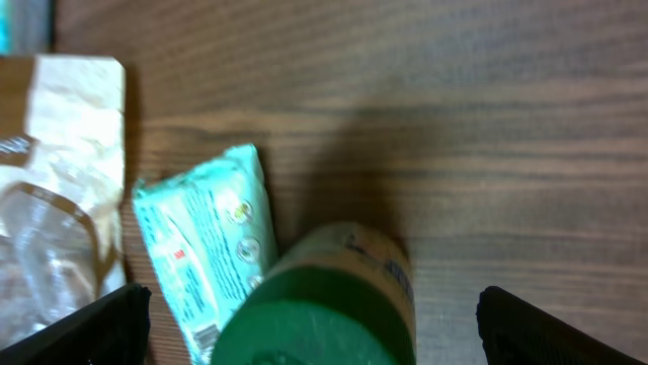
Keeping the green-lidded jar where it is, which way must the beige snack bag seen at (62, 90) be moved to reach it, right or left?
Answer: Right
With respect to the image's vertical axis, is the beige snack bag seen at (62, 90) displaced down or up from the green-lidded jar?
Answer: Up
Direction check: does moving the beige snack bag seen at (62, 90) to the teal packet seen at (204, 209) mean going left or right in the image?
Answer: Right
To place the green-lidded jar at the teal packet, would a person move it down or up in the picture?
Answer: Up
Is the beige snack bag seen at (62, 90) a place that the green-lidded jar reaches by moving closer to the camera or farther from the camera?
Answer: Farther
If someone dragged the green-lidded jar to the teal packet, would that drag bring the object closer to the camera or farther from it?
Answer: Farther
